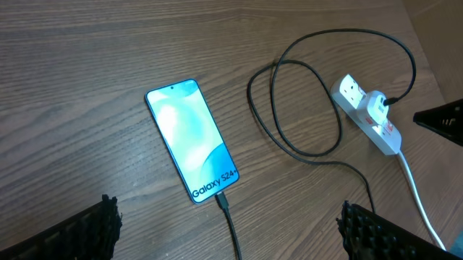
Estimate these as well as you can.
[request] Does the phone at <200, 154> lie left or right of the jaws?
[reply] left
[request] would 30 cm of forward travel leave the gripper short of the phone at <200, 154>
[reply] No
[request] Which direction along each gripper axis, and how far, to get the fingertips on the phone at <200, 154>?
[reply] Left 4.2 cm, down 9.3 cm, forward 19.6 cm
